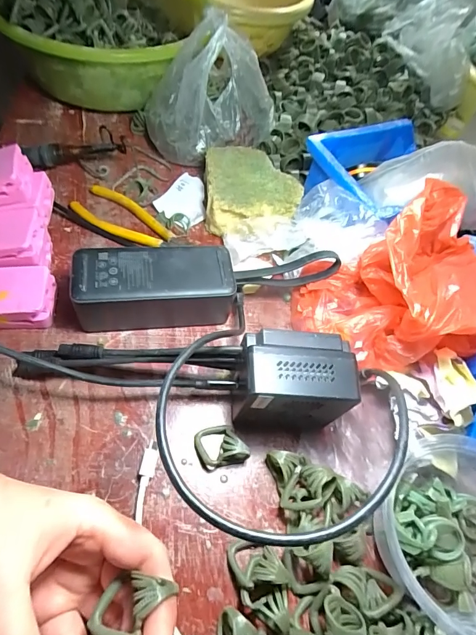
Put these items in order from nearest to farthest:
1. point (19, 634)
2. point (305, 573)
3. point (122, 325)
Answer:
point (19, 634)
point (305, 573)
point (122, 325)

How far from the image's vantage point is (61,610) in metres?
0.201

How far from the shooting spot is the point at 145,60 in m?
0.422

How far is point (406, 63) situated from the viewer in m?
0.594

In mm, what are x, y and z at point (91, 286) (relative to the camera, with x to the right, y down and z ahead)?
(-113, -24, 298)

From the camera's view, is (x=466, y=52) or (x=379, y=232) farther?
(x=466, y=52)

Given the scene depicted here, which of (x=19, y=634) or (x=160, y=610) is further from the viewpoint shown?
(x=160, y=610)

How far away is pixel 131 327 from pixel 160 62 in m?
0.303

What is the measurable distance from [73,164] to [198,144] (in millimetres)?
141

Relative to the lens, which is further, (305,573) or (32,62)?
(32,62)

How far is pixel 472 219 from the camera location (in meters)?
0.391

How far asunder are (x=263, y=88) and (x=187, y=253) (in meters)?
0.261

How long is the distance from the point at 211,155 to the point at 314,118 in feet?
0.537

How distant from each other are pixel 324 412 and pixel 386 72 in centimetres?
53.1

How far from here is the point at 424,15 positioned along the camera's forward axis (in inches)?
22.68

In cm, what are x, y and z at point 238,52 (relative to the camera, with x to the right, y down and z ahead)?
(0.0, -28.4, 42.0)

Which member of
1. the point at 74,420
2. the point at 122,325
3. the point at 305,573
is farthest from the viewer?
the point at 122,325

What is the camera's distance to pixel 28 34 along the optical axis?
0.382 meters

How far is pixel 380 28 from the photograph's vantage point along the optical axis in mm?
628

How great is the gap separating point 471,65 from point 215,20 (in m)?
0.404

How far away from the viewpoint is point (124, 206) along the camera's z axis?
1.345 ft

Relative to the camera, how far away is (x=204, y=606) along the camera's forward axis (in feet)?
0.805

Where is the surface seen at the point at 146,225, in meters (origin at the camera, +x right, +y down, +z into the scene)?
(-0.095, -0.095, 0.402)
